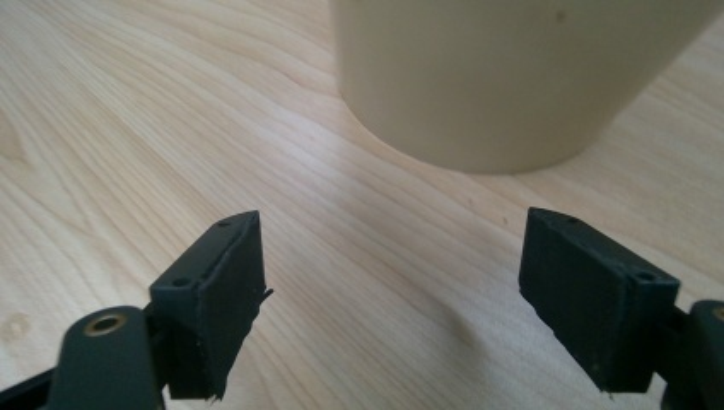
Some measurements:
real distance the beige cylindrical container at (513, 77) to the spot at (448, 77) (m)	0.019
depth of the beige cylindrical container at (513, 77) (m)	0.111
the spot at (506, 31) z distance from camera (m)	0.098
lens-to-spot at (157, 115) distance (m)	0.168
